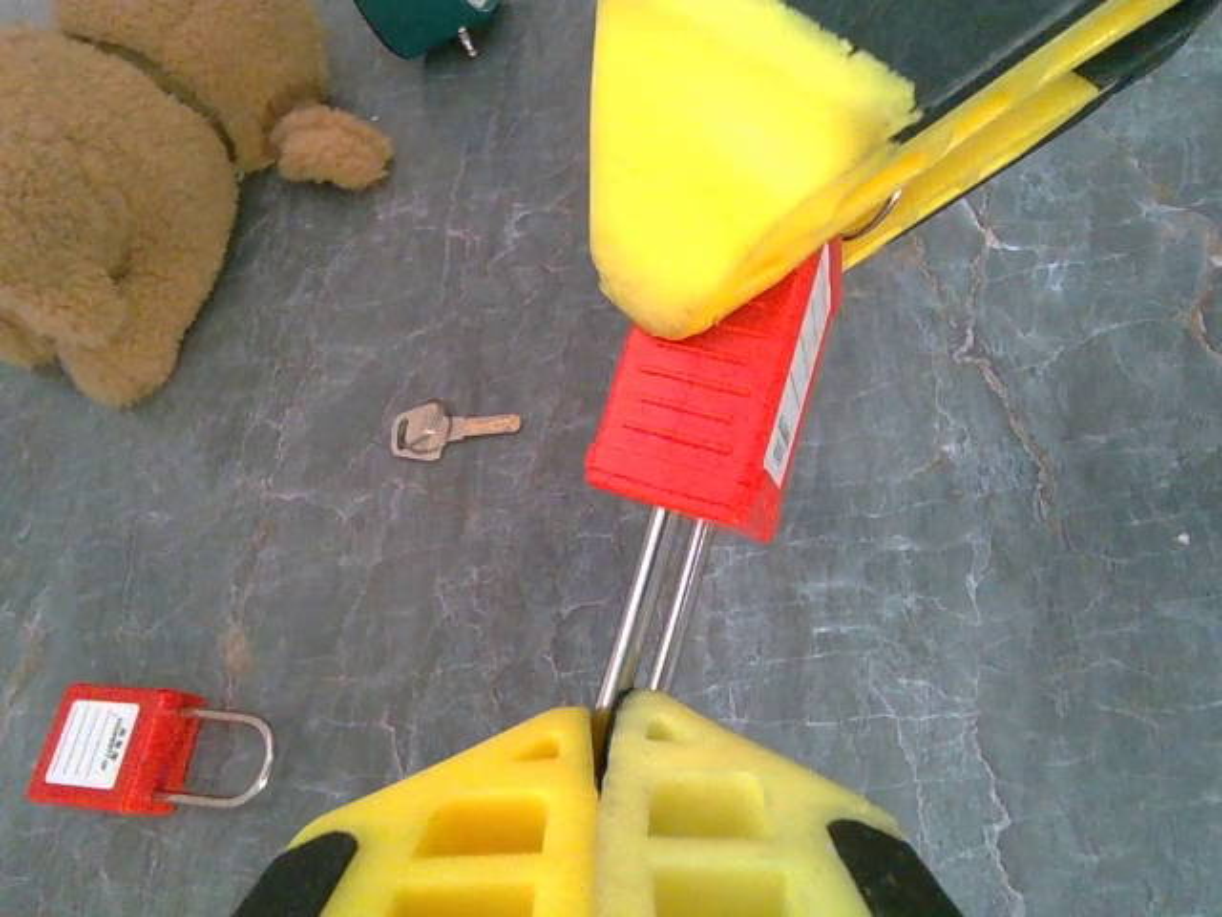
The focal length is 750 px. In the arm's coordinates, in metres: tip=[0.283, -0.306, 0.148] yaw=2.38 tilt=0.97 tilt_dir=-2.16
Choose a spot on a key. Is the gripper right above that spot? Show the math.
Key: at (422, 430)
Where the gripper would land: (735, 807)
Offset right in the picture ≈ -0.108 m
Offset up in the picture ≈ 0.135 m
Picture right, in the arm's axes = (cos(yaw), sin(yaw)) = (cos(2.38), sin(2.38)) = (-0.724, 0.690)
Picture up, in the arm's axes = (-sin(yaw), cos(yaw)) = (-0.690, -0.724)
Move = offset right × picture right + offset up × picture up = -0.108 × (-0.724, 0.690) + 0.135 × (-0.690, -0.724) = (-0.015, -0.172) m
Target = tip + move = (0.283, -0.306) + (-0.015, -0.172) = (0.268, -0.478) m
Length of the move = √((-0.015)² + (-0.172)²) = 0.173 m
Lined up (within 0.02 m)? 0.173 ≥ 0.02, so no
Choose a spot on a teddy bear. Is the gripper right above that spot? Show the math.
Teddy bear: at (142, 106)
Where the gripper would land: (735, 807)
Offset right in the picture ≈ -0.217 m
Offset up in the picture ≈ 0.270 m
Picture right, in the arm's axes = (cos(yaw), sin(yaw)) = (cos(2.38), sin(2.38)) = (-0.724, 0.690)
Picture up, in the arm's axes = (-sin(yaw), cos(yaw)) = (-0.690, -0.724)
Move = offset right × picture right + offset up × picture up = -0.217 × (-0.724, 0.690) + 0.270 × (-0.690, -0.724) = (-0.029, -0.345) m
Target = tip + move = (0.283, -0.306) + (-0.029, -0.345) = (0.254, -0.651) m
Length of the move = √((-0.029)² + (-0.345)²) = 0.346 m
Lined up (within 0.02 m)? 0.346 ≥ 0.02, so no
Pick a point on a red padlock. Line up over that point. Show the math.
Red padlock: at (121, 744)
Where the gripper would land: (735, 807)
Offset right in the picture ≈ -0.199 m
Offset up in the picture ≈ 0.022 m
Picture right, in the arm's axes = (cos(yaw), sin(yaw)) = (cos(2.38), sin(2.38)) = (-0.724, 0.690)
Picture up, in the arm's axes = (-sin(yaw), cos(yaw)) = (-0.690, -0.724)
Move = offset right × picture right + offset up × picture up = -0.199 × (-0.724, 0.690) + 0.022 × (-0.690, -0.724) = (0.129, -0.153) m
Target = tip + move = (0.283, -0.306) + (0.129, -0.153) = (0.412, -0.459) m
Length of the move = √(0.129² + (-0.153)²) = 0.200 m
Lined up before moving (within 0.02 m)? 0.200 ≥ 0.02, so no
